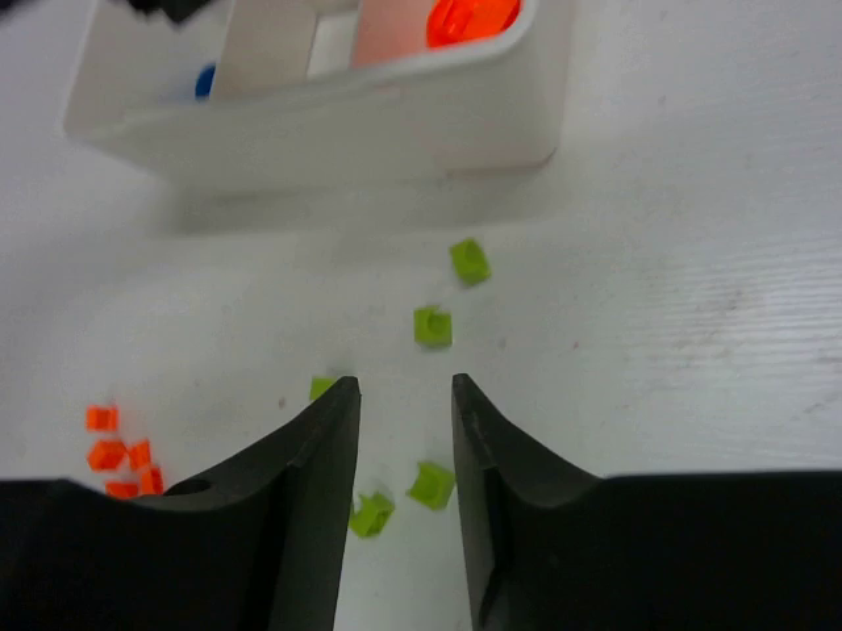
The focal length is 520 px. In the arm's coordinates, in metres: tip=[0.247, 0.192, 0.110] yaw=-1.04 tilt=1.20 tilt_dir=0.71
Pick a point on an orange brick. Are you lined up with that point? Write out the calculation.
Orange brick: pixel (138, 452)
Where the gripper would land if it went straight down: (505, 416)
Offset right in the image ≈ -0.235 m
Offset up in the image ≈ -0.011 m
Image right, in the arm's axes = (cos(yaw), sin(yaw)) = (cos(-1.04), sin(-1.04)) = (0.506, -0.862)
Image up, in the arm's axes = (-sin(yaw), cos(yaw)) = (0.862, 0.506)
Move = offset right * image right + offset up * image up = -0.235 * (0.506, -0.862) + (-0.011) * (0.862, 0.506) = (-0.128, 0.197) m
Goal = tip + move = (0.247, 0.192) + (-0.128, 0.197) = (0.119, 0.389) m
Distance to move = sqrt((-0.128)^2 + 0.197^2) = 0.235 m
Lined up (within 0.02 m)? 0.235 >= 0.02, so no
